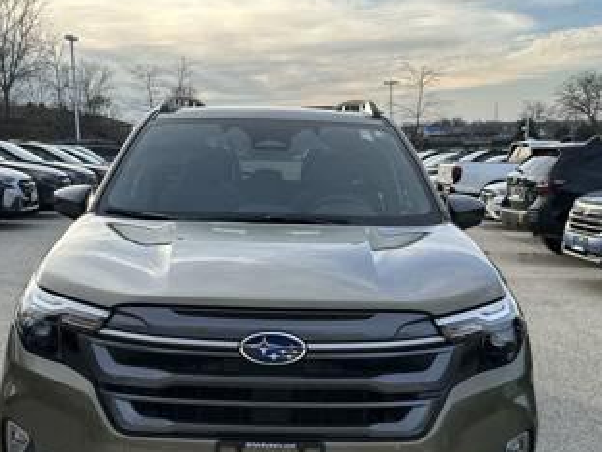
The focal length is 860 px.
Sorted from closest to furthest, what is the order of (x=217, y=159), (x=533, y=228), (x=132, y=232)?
(x=132, y=232) < (x=217, y=159) < (x=533, y=228)

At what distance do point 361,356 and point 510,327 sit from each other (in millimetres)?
612

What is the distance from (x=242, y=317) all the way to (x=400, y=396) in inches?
22.6

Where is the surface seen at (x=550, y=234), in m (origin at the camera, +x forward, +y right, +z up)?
(12.95, 3.71, -0.14)

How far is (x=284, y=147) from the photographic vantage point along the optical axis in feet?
15.0

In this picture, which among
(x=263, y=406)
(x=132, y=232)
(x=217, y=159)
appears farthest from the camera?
(x=217, y=159)

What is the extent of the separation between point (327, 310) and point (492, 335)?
0.61 m

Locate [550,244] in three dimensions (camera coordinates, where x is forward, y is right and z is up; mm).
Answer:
(13561, 3886, -298)

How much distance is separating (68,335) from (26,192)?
49.2ft

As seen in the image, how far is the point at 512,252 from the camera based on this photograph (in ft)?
46.5

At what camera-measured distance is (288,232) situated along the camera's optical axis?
12.0 ft

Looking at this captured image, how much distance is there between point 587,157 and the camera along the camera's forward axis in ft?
41.9

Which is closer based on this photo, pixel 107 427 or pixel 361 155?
pixel 107 427

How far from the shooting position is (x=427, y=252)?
11.1ft

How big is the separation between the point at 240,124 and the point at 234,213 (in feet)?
3.05

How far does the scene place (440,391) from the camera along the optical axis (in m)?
2.81

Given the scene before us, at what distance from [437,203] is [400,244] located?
786mm

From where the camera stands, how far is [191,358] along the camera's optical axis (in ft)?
8.92

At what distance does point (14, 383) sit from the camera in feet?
9.59

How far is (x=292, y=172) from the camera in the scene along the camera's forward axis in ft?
14.3

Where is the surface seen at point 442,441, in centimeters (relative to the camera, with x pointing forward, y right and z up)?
(277, 46, -70)

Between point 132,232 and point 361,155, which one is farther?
point 361,155

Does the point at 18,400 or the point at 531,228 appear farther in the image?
the point at 531,228
